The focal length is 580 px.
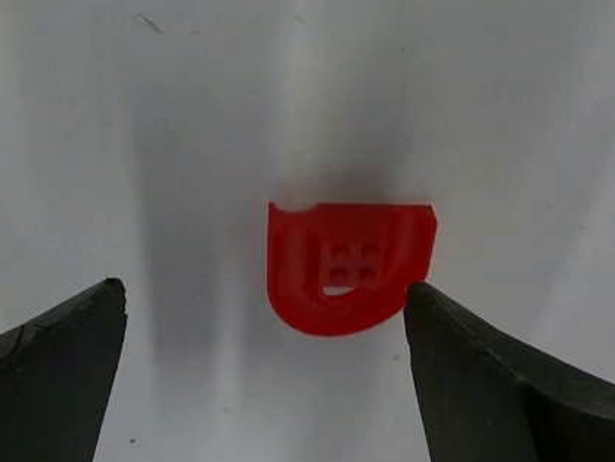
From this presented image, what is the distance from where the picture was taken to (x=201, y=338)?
200mm

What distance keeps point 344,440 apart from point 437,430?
0.123 meters

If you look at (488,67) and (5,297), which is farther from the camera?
(5,297)

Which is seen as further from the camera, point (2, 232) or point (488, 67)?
point (2, 232)

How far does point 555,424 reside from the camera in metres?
0.068

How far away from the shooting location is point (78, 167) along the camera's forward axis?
0.523 ft

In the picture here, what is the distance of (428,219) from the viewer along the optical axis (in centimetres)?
16.8

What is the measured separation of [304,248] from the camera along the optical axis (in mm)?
159

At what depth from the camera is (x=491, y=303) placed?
0.193m

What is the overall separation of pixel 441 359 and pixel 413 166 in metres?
0.064

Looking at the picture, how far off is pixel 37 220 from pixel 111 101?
47 millimetres

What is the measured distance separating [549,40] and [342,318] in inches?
3.66

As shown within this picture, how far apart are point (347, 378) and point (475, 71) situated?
4.66 inches

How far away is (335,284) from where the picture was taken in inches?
6.43

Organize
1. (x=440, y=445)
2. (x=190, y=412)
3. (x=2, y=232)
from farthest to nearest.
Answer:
(x=190, y=412), (x=2, y=232), (x=440, y=445)

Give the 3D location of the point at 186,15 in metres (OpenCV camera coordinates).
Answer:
(-0.029, -0.052, 0.136)

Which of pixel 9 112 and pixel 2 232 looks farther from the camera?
pixel 2 232

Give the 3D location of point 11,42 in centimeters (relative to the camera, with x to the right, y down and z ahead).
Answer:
(-7.3, -4.7, 13.9)

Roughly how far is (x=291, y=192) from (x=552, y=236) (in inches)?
3.16

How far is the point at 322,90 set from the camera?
149mm

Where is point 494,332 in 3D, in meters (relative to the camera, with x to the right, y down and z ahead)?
(0.034, 0.019, 0.108)

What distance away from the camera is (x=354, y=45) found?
142mm

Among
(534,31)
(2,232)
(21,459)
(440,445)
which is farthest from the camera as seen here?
(2,232)
